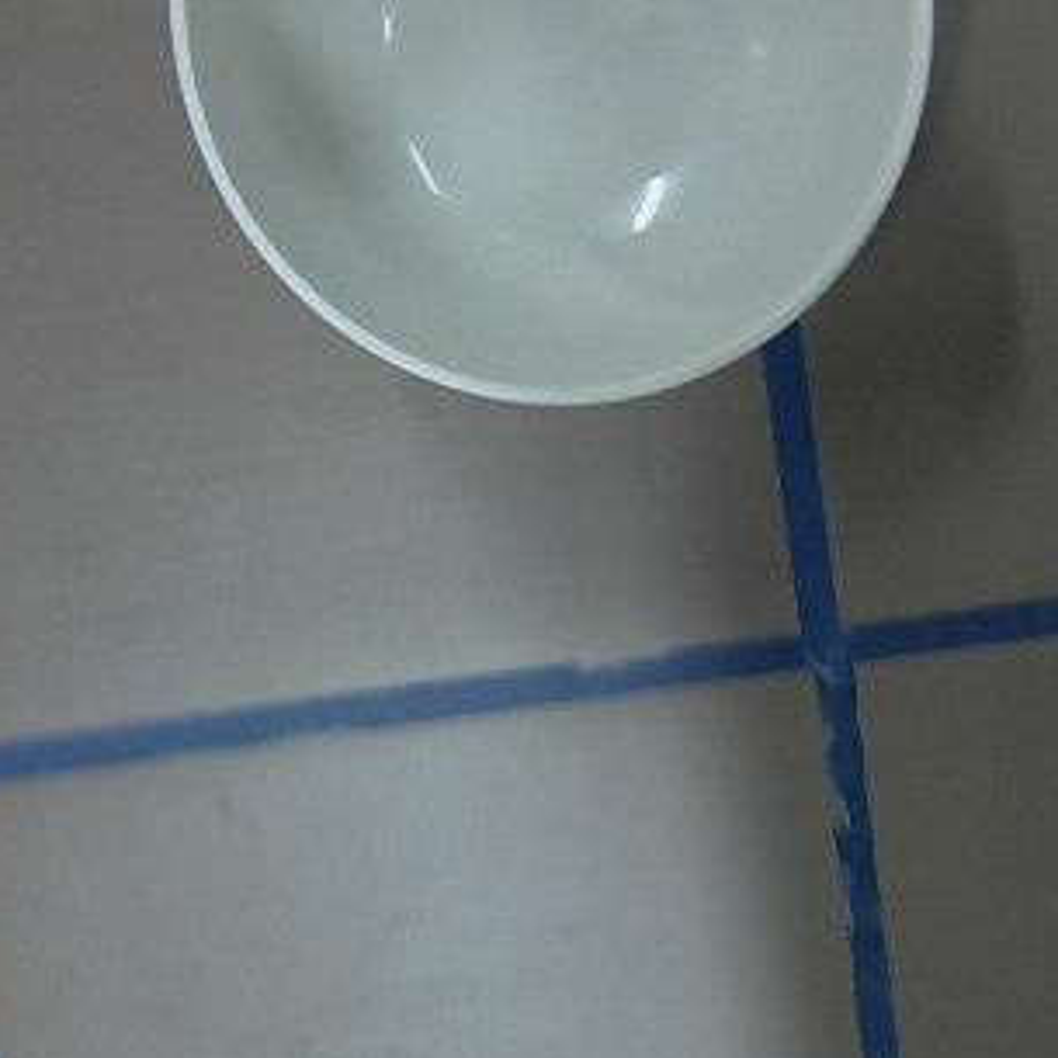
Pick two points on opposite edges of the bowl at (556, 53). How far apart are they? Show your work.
Real size ≈ 15.0 cm
Edges: (182, 88), (924, 88)
Size in the image = 924 − 182 = 742 px
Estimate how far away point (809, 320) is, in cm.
39.9
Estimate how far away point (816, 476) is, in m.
0.40
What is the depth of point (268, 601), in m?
0.41
